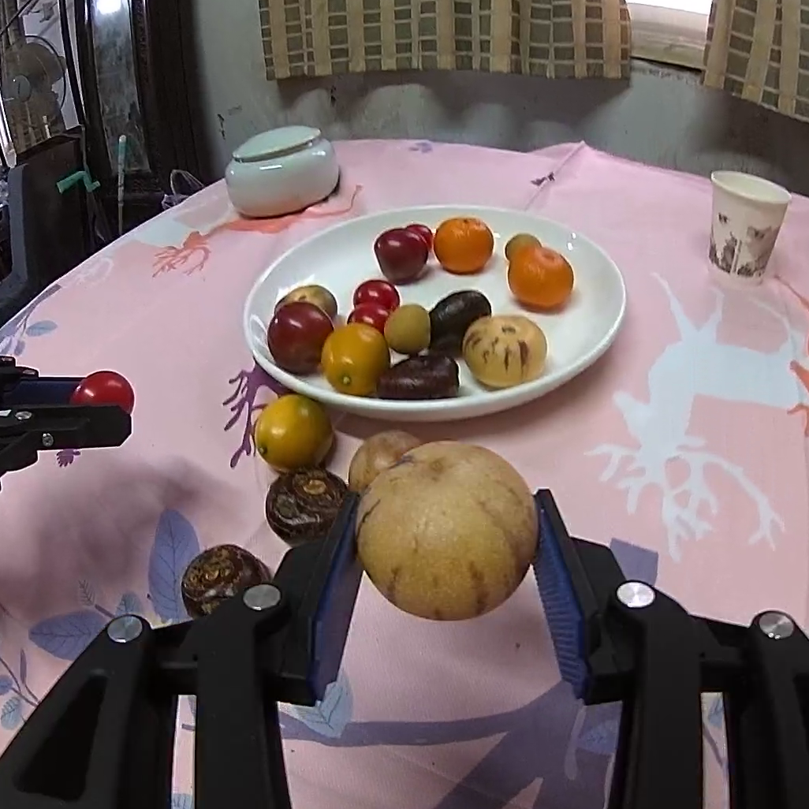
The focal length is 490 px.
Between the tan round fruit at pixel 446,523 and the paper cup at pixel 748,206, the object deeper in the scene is the paper cup.
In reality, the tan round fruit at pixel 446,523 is 3.8 centimeters wide.
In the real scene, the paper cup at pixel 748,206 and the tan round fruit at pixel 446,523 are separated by 35.2 centimeters, point to point.
